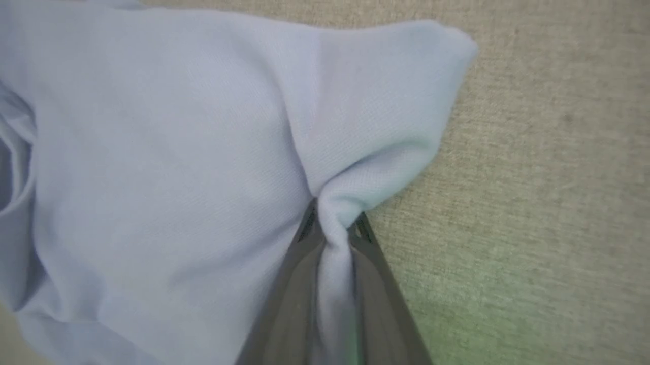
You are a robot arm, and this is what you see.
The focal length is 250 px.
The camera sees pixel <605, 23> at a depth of 0.08 meters.
